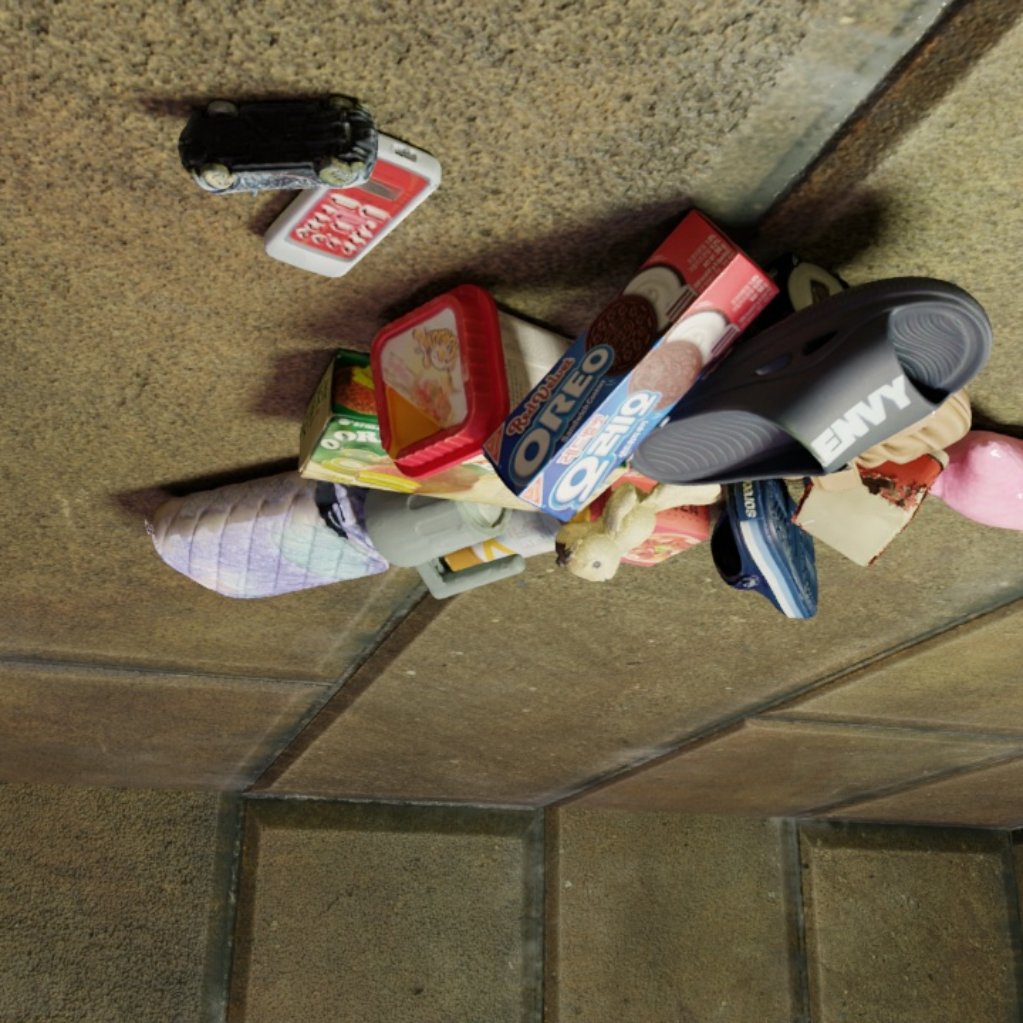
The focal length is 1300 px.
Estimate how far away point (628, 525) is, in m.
1.083
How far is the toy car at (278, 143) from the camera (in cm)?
69.7
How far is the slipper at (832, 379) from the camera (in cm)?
82.9
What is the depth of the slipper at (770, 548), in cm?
122.4
